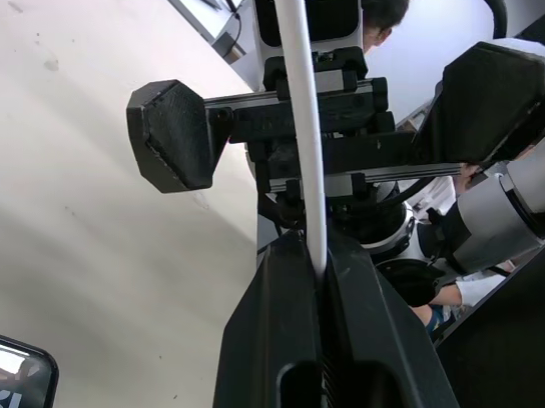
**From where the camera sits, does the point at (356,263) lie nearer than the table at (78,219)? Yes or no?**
yes

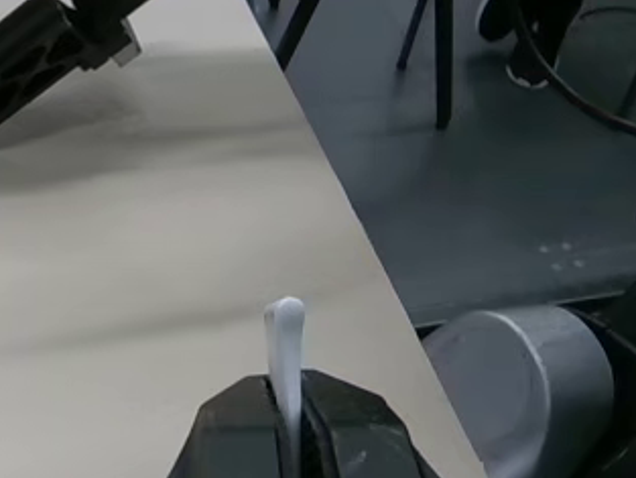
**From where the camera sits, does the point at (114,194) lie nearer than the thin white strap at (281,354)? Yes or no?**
no

